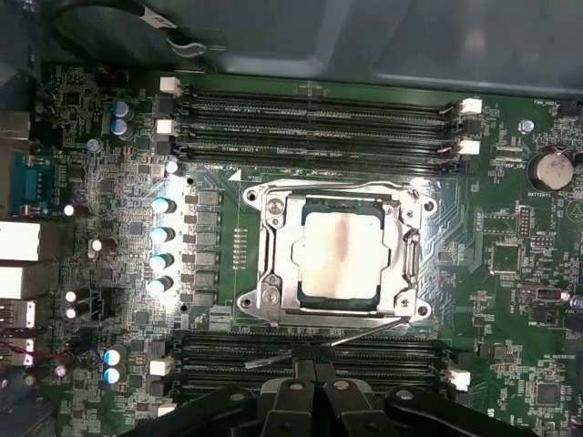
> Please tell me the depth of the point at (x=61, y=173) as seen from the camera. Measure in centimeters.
18.6 centimeters
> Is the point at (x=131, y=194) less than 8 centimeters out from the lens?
no
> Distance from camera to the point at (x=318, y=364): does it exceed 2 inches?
yes
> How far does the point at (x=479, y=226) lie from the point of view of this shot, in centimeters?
19.6 centimeters
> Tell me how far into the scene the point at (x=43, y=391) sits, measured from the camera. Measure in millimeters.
186 millimeters
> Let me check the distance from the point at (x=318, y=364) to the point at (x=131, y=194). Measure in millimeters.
127 millimeters
